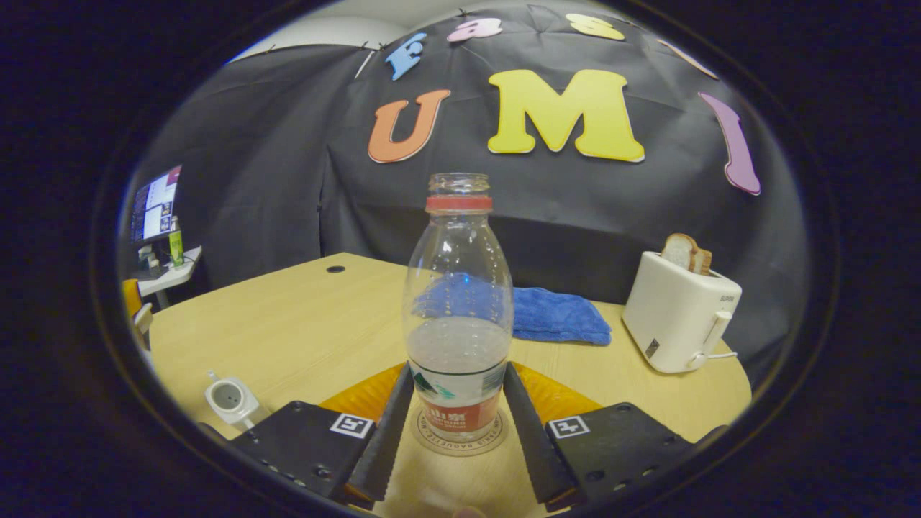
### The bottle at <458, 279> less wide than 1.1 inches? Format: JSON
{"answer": false}

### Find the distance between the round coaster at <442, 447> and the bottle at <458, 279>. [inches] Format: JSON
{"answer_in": 6.0}

